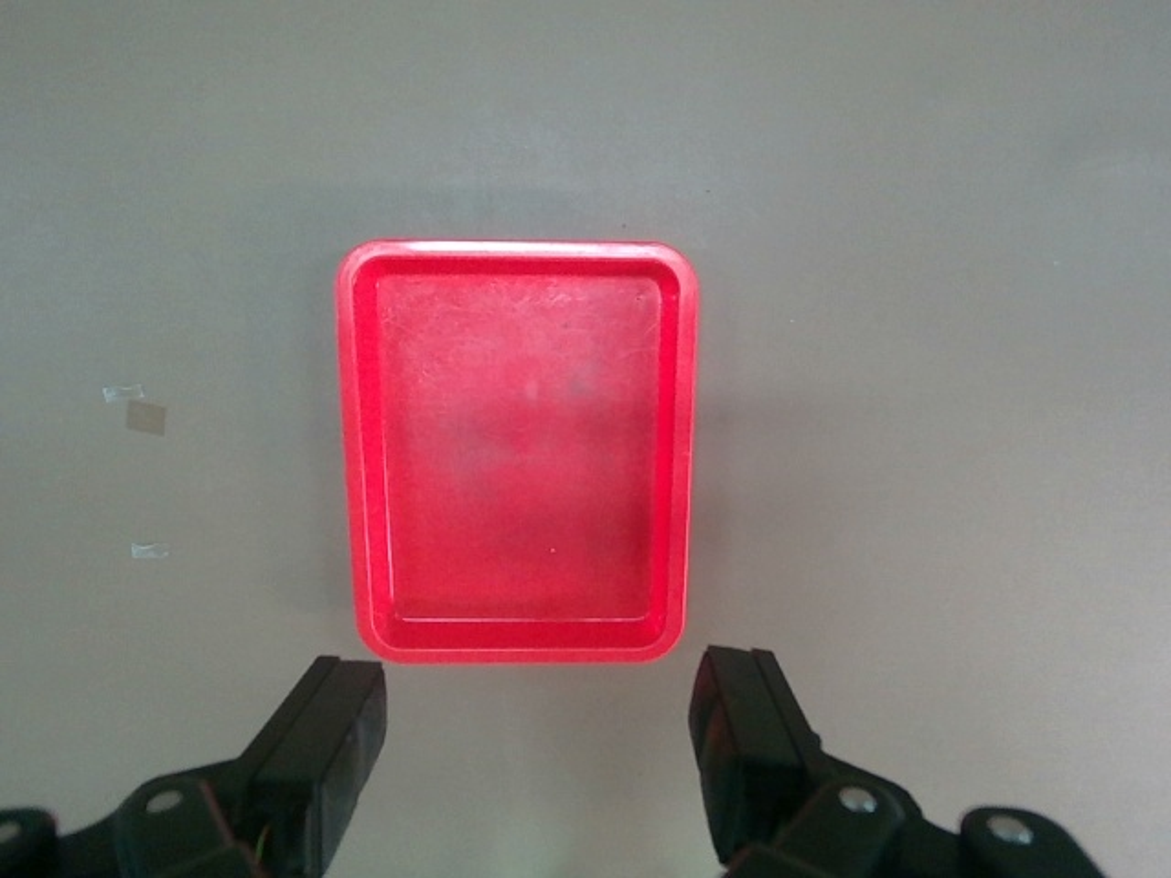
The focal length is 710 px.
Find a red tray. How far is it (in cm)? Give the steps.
Position in the image: (518, 375)
Opposite edges: (516, 242), (516, 661)
Size in the image = 661 − 242 = 419 px
Actual size ≈ 32.8 cm
Depth = focal length × actual size / size in the image = 710 × 32.8 / 419 = 55.6 cm
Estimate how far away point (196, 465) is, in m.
0.564
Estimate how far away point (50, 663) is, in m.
0.595
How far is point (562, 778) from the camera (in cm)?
63.1
